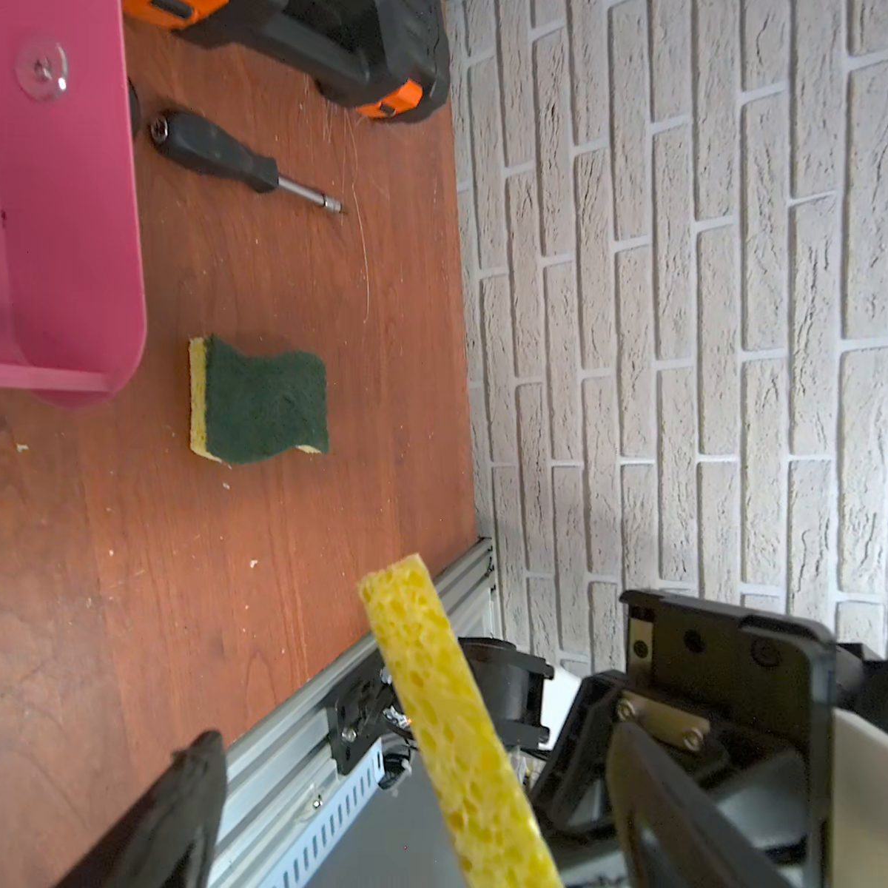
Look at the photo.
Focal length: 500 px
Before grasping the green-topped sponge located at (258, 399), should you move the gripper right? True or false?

False.

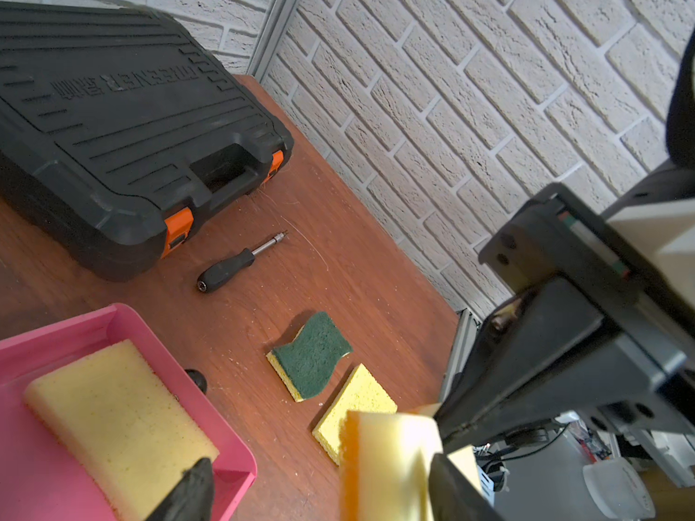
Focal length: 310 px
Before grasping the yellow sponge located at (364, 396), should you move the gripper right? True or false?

True.

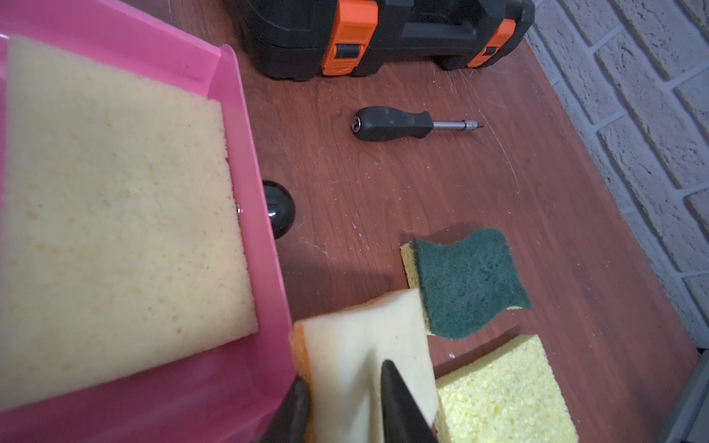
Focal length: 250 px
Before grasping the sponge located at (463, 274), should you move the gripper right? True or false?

True.

